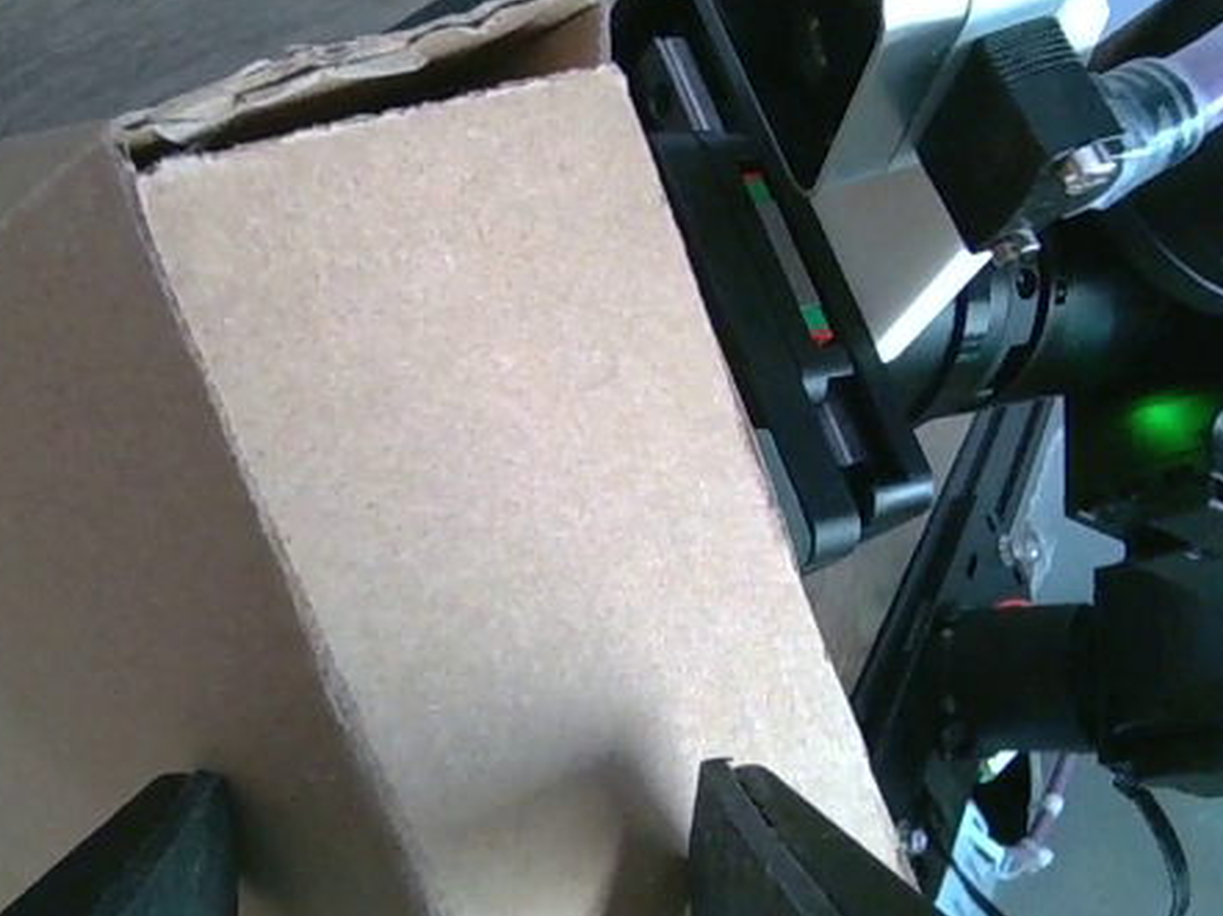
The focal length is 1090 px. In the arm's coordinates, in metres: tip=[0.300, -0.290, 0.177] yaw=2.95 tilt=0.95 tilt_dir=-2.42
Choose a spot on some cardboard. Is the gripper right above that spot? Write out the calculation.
Cardboard: pixel (308, 458)
Spot straight below the gripper: (463, 833)
Gap right in the image: about -0.027 m
Gap up in the image: about 0.026 m
Image right, in the arm's axes = (cos(yaw), sin(yaw)) = (cos(2.95), sin(2.95)) = (-0.982, 0.190)
Image up, in the arm's axes = (-sin(yaw), cos(yaw)) = (-0.190, -0.982)
Move = gap right * image right + gap up * image up = -0.027 * (-0.982, 0.190) + 0.026 * (-0.190, -0.982) = (0.022, -0.031) m
New position = tip + move = (0.300, -0.290) + (0.022, -0.031) = (0.322, -0.321) m
Distance to move = sqrt(0.022^2 + (-0.031)^2) = 0.038 m
Lined up (within 0.02 m)? 0.038 >= 0.02, so no
